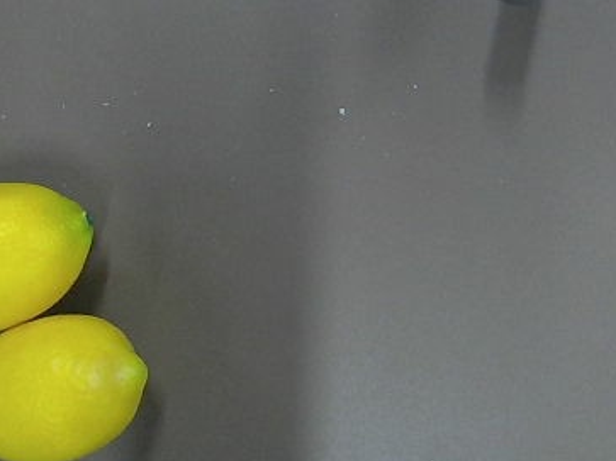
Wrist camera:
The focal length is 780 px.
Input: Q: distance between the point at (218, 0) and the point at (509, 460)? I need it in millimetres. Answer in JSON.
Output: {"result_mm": 265}
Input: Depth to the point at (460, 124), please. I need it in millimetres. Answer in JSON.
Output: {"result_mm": 374}
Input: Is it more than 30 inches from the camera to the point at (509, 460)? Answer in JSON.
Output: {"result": false}
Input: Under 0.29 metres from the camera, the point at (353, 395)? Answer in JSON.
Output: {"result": false}
